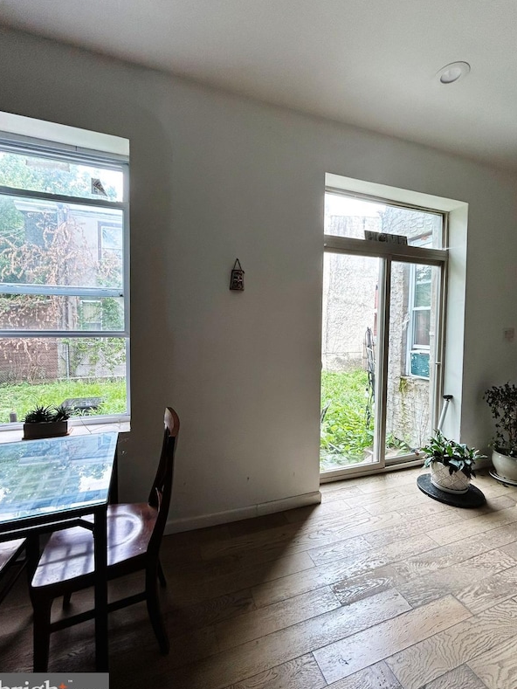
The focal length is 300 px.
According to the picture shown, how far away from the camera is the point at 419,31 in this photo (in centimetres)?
145

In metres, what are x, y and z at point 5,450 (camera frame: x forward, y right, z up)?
(1.35, -1.11, -0.46)

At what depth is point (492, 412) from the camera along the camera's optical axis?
2871 millimetres

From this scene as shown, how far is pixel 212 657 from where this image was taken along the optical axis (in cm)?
120

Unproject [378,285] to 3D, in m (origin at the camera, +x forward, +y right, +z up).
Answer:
(2.61, 1.08, 0.53)

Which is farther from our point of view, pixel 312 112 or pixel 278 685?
pixel 312 112

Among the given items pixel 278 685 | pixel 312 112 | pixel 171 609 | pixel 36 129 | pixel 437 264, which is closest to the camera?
pixel 278 685

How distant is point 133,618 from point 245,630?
52 cm

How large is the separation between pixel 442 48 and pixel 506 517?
2.99 meters

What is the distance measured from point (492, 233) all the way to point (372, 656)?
335 cm

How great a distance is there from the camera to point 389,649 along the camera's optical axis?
4.00 feet

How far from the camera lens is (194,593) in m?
1.49

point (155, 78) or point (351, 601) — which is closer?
point (351, 601)

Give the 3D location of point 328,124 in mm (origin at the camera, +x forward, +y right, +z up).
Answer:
(2121, 519, 1610)

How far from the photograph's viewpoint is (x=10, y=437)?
5.68ft

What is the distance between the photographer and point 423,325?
9.31 feet

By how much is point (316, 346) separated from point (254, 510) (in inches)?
48.9

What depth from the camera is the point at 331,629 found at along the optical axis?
131 cm

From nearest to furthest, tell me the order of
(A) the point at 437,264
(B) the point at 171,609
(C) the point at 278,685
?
(C) the point at 278,685, (B) the point at 171,609, (A) the point at 437,264

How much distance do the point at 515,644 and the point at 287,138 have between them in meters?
2.94

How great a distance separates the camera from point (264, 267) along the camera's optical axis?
6.62ft

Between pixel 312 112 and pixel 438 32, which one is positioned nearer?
pixel 438 32

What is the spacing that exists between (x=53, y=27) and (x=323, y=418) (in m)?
2.94
